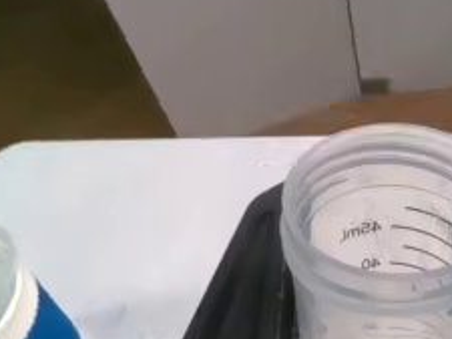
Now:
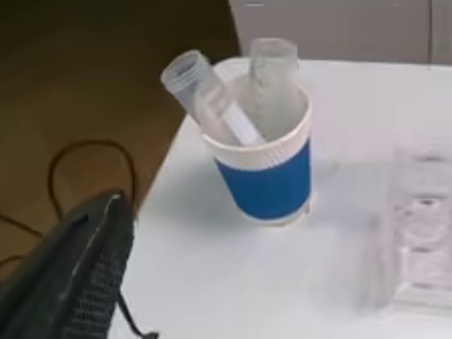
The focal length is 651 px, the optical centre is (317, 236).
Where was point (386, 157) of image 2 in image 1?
[189, 292]
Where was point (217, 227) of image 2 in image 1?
out of view
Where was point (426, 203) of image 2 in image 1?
out of view
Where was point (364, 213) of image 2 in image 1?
out of view
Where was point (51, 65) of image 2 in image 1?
out of view
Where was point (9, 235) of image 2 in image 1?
out of view
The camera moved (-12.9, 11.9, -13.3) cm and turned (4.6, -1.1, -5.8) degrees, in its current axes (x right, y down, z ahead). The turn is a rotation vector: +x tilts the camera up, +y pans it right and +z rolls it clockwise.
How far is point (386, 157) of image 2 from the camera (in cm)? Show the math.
In image 1: (189, 292)
Lens distortion: small
Without the rotation = (189, 292) rotated by (-4.6, 1.1, 5.8) degrees = (193, 332)
Shift in x = 193 − 386 = -193 px
Pixels from centre = 193 − 317 = -124 px
Depth = (focal length × move right − pixels from centre × move ahead) ÷ shift = (651 × (-12.9) − (-124) × (-13.3)) ÷ (-193) = (-8397.9 − 1649.2) ÷ (-193) = -10047.1 ÷ (-193) = 52.1 cm
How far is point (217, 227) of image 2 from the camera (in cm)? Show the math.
In image 1: out of view, so can't triangulate
Estimated depth ≈ 49.2 cm
